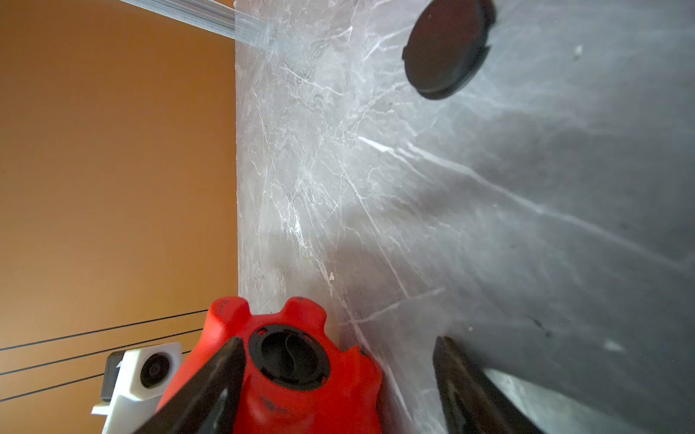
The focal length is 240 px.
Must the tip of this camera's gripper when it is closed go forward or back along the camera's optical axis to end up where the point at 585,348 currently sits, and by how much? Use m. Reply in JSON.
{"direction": "back", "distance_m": 0.032}

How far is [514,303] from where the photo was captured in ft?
0.251

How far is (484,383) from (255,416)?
2.97 inches

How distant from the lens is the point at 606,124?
60mm

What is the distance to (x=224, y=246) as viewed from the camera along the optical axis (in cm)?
54.5

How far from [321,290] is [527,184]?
149 millimetres

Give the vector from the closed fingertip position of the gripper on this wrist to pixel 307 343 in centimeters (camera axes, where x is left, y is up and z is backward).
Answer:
(1.6, -0.9, -2.4)

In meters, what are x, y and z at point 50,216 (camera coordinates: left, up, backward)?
(0.492, -0.008, -0.413)

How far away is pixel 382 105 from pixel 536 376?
11.9cm

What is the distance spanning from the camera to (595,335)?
0.061 m

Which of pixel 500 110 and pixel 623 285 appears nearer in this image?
pixel 623 285

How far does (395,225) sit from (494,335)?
0.056 m

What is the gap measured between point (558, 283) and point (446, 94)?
70mm

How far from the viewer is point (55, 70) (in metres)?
0.428

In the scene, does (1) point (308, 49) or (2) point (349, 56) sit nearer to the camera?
(2) point (349, 56)

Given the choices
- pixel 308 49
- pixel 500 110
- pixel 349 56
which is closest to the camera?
pixel 500 110

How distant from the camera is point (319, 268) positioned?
19.3 cm

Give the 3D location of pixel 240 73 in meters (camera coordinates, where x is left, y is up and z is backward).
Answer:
(0.198, 0.256, -0.484)

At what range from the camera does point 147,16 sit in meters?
0.503

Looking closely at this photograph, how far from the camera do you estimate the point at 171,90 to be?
51.4cm

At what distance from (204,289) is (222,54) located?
503 millimetres

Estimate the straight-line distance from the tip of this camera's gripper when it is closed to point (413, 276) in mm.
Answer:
43

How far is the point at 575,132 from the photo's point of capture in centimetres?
6.4

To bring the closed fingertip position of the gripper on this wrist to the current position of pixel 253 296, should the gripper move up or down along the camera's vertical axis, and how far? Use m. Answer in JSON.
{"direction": "down", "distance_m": 0.072}

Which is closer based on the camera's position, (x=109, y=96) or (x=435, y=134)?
(x=435, y=134)

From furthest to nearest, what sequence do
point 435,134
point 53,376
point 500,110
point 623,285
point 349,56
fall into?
point 53,376
point 349,56
point 435,134
point 500,110
point 623,285

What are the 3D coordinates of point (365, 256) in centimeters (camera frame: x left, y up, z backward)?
(-1.5, -2.4, -14.1)
